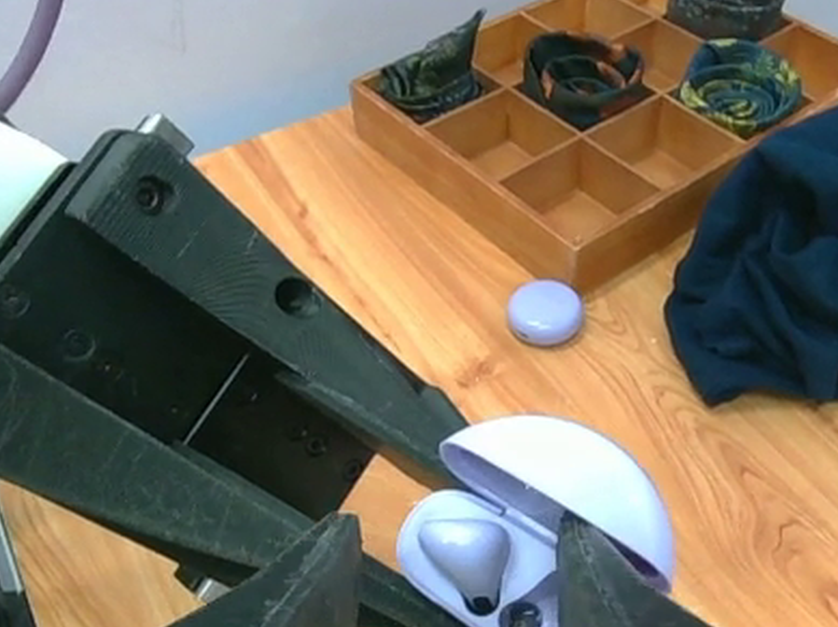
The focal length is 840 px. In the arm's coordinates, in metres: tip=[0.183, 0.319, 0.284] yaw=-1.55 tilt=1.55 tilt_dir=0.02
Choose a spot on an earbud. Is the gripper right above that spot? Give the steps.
Earbud: at (468, 550)
Where the gripper would land: (457, 539)
Error right in the picture: about 0.002 m
Error up in the picture: about -0.003 m
Picture right, in the arm's axes = (cos(yaw), sin(yaw)) = (cos(-1.55), sin(-1.55)) = (0.021, -1.000)
Picture up, in the arm's axes = (-sin(yaw), cos(yaw)) = (1.000, 0.021)
Move = error right * picture right + error up * picture up = 0.002 * (0.021, -1.000) + (-0.003) * (1.000, 0.021) = (-0.003, -0.002) m
Goal = tip + move = (0.183, 0.319) + (-0.003, -0.002) = (0.180, 0.317) m
Distance to move = sqrt((-0.003)^2 + (-0.002)^2) = 0.004 m
Lined up (within 0.02 m)? 0.004 < 0.02, so yes
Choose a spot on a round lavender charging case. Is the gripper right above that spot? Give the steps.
Round lavender charging case: at (531, 470)
Where the gripper would land: (457, 539)
Error right in the picture: about 0.012 m
Error up in the picture: about 0.004 m
Picture right, in the arm's axes = (cos(yaw), sin(yaw)) = (cos(-1.55), sin(-1.55)) = (0.021, -1.000)
Picture up, in the arm's axes = (-sin(yaw), cos(yaw)) = (1.000, 0.021)
Move = error right * picture right + error up * picture up = 0.012 * (0.021, -1.000) + 0.004 * (1.000, 0.021) = (0.004, -0.012) m
Goal = tip + move = (0.183, 0.319) + (0.004, -0.012) = (0.187, 0.307) m
Distance to move = sqrt(0.004^2 + (-0.012)^2) = 0.013 m
Lined up (within 0.02 m)? 0.013 < 0.02, so yes
